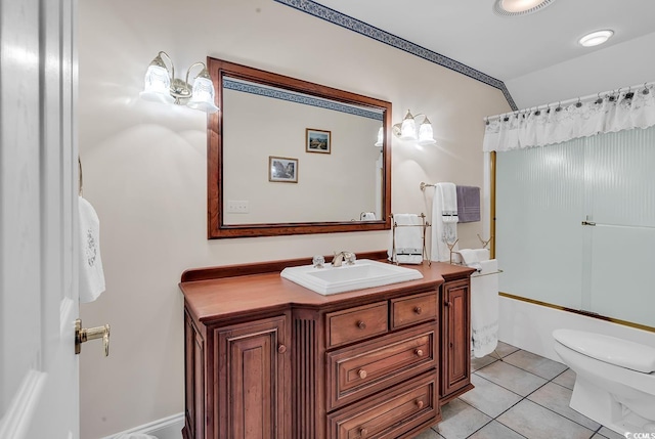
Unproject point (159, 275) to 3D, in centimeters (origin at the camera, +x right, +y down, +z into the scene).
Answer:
(-82, 27, 156)

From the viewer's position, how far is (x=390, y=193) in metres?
2.31

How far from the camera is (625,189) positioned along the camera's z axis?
7.66 feet

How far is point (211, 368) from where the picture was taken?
1.20m

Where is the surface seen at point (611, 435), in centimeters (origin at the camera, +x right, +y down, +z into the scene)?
(156, 119, 177)

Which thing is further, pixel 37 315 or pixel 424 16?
pixel 424 16

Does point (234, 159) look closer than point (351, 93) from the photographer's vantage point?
Yes

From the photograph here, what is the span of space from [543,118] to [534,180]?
53 centimetres

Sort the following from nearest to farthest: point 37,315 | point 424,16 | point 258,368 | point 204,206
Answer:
point 37,315, point 258,368, point 204,206, point 424,16

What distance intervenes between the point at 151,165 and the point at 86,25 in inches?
24.6

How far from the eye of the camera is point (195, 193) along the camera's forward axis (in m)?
1.64

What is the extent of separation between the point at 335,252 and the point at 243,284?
682mm

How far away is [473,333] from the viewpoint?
7.73ft

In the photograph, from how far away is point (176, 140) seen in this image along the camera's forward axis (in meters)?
1.59

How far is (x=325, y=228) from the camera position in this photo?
2043 millimetres

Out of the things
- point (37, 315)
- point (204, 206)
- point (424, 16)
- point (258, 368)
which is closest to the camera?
point (37, 315)

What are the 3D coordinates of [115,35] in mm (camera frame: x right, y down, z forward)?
(-949, -823, 1435)

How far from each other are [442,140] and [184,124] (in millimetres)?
1986

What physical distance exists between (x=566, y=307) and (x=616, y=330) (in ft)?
1.11

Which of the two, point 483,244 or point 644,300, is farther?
point 483,244

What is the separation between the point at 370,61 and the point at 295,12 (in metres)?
0.60

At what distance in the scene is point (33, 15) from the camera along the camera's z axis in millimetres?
347

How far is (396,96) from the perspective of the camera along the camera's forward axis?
2346mm
